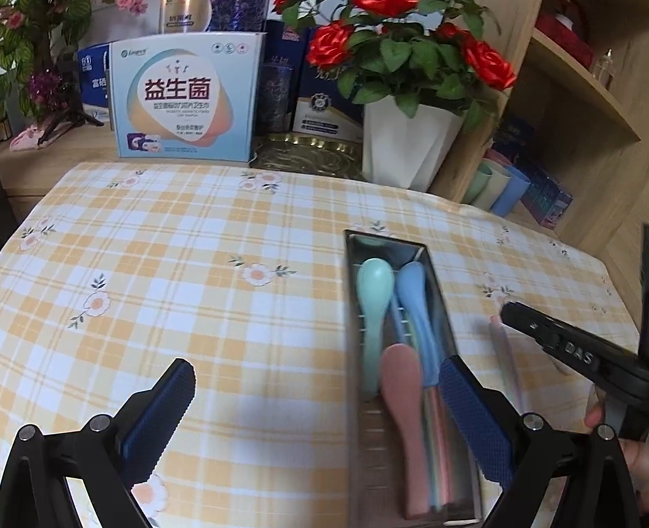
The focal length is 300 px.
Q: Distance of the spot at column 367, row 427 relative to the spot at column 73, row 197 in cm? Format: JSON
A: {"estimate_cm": 47.8}
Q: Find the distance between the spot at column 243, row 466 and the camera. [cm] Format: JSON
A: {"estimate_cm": 17.1}
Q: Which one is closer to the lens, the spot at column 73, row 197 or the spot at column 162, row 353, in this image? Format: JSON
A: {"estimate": "spot at column 162, row 353"}
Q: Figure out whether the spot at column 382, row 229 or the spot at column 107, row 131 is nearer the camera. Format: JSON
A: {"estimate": "spot at column 382, row 229"}
